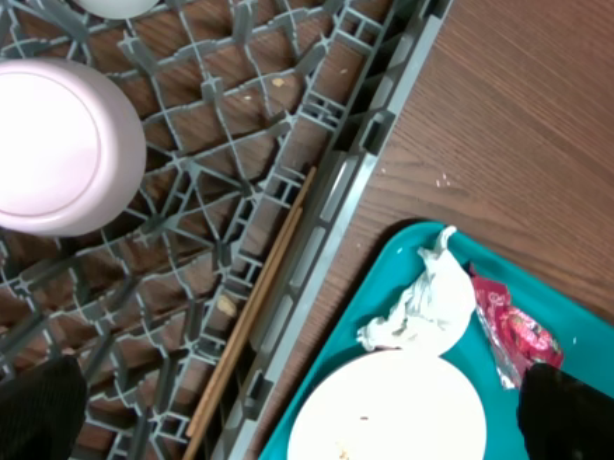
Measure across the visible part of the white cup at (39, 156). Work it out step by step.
Real size ≈ 10.2 cm
Opposite edges: (39, 59), (39, 234)
Apparent size = 234 - 59 = 175 px
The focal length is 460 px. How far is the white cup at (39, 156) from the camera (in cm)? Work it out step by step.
Depth = focal length * real size / apparent size = 460 * 10.2 / 175 = 26.8 cm
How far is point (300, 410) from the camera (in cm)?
40.3
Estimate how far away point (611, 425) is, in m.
0.069
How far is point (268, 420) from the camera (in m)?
0.405
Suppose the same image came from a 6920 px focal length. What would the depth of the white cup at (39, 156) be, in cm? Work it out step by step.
Depth = focal length * real size / apparent size = 6920 * 10.2 / 175 = 403.3 cm
